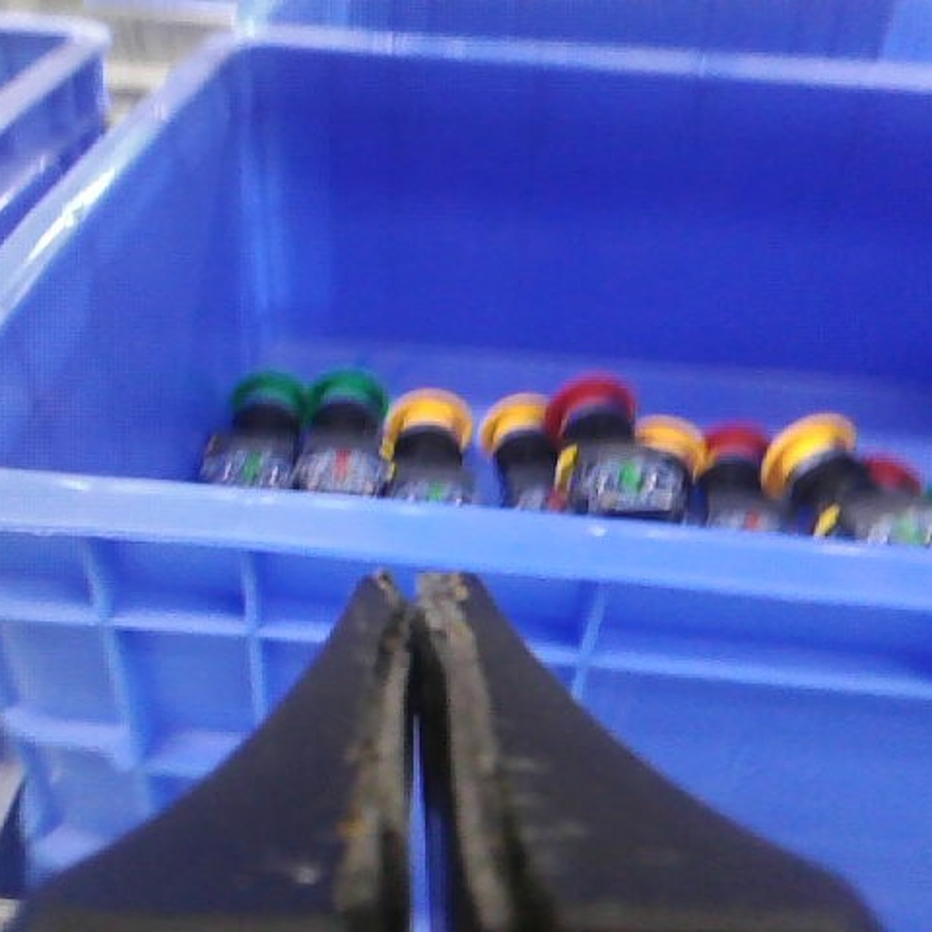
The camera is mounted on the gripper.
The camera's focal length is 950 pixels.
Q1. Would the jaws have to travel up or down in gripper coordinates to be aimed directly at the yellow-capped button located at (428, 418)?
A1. down

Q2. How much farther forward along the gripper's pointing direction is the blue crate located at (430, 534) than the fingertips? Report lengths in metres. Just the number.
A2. 0.055

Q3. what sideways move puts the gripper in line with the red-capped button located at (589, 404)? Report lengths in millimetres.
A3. right: 79

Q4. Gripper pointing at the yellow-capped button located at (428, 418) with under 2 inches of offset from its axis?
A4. No.

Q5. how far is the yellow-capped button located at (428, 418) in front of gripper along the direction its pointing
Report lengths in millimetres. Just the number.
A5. 291

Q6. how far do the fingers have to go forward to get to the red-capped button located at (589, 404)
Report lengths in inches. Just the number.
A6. 11.0

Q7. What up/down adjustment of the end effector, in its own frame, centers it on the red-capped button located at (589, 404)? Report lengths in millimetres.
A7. down: 59

